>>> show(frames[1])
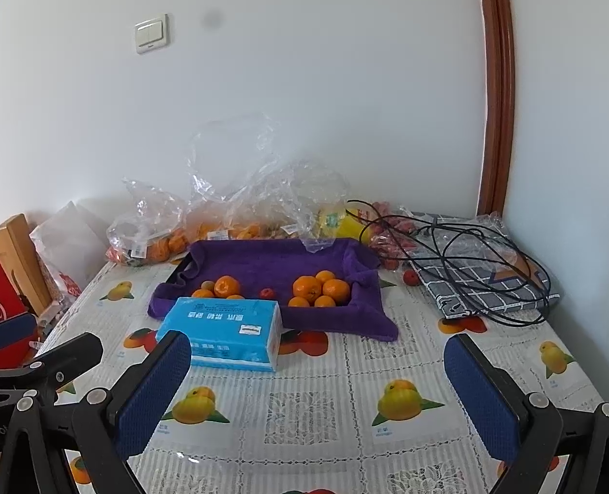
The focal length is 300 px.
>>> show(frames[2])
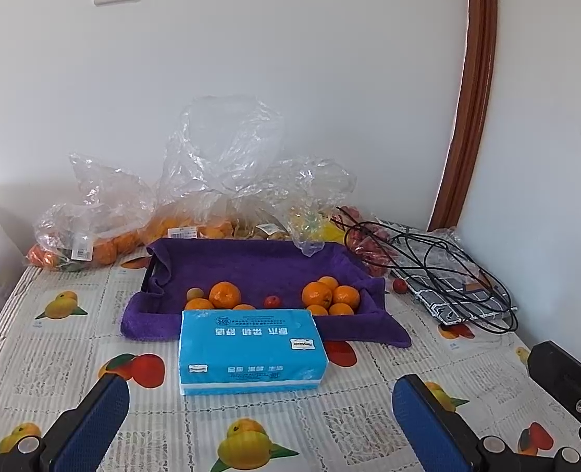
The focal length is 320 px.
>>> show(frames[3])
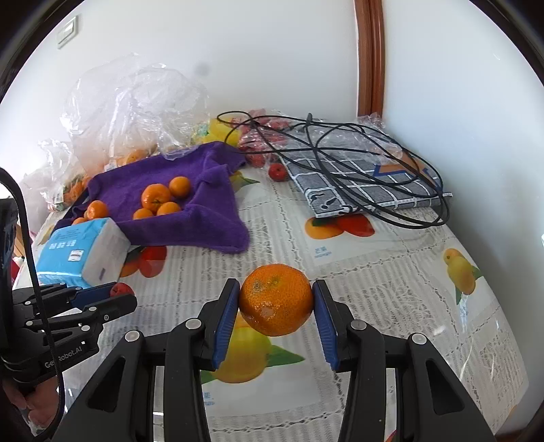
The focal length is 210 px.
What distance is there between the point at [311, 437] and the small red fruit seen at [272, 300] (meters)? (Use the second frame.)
The 3D distance between the point at [311, 437] and the small red fruit seen at [272, 300] comes to 0.21m.
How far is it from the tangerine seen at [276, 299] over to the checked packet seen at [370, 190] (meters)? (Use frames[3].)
The tangerine seen at [276, 299] and the checked packet seen at [370, 190] are 0.21m apart.
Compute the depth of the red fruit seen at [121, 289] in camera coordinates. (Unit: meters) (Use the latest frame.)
The z-distance from the camera to the red fruit seen at [121, 289] is 0.15m.
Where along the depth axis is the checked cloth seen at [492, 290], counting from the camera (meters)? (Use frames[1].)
Relative to the camera, the checked cloth seen at [492, 290] sits at a depth of 0.43m.
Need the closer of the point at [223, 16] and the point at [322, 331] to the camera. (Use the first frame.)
Depth-wise, of the point at [223, 16] and the point at [322, 331], the nearer is the point at [322, 331].
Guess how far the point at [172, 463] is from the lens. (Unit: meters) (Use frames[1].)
The distance between the lens and the point at [172, 463] is 0.24m.
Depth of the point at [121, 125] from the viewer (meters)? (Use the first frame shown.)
The point at [121, 125] lies at roughly 0.61m from the camera.
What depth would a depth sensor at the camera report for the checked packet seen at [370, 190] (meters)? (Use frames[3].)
The estimated depth of the checked packet seen at [370, 190] from the camera is 0.25m.
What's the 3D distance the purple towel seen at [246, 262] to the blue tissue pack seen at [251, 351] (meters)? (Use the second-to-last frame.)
In the real scene, the purple towel seen at [246, 262] and the blue tissue pack seen at [251, 351] are separated by 0.26m, point to point.
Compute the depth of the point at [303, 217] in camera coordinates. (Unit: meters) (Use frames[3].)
In camera coordinates, the point at [303, 217] has a depth of 0.24m.
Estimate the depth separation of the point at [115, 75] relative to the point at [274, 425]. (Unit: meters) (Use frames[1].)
Depth-wise, the point at [115, 75] exceeds the point at [274, 425] by 0.25m.
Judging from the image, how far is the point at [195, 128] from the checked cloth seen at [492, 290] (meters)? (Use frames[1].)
The checked cloth seen at [492, 290] lies at a distance from the point at [195, 128] of about 0.70m.
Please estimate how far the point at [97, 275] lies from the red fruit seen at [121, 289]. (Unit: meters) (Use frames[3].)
distance from the point at [97, 275] to the red fruit seen at [121, 289] is roughly 0.05m
